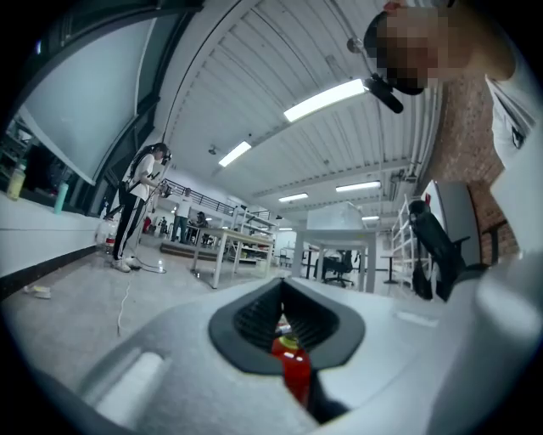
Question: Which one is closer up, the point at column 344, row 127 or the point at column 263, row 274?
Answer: The point at column 344, row 127

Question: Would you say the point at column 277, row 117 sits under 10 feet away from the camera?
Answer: Yes

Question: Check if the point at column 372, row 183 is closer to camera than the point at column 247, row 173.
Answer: Yes

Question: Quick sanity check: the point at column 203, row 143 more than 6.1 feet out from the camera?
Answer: Yes

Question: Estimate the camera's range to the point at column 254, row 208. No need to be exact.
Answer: Roughly 18 feet

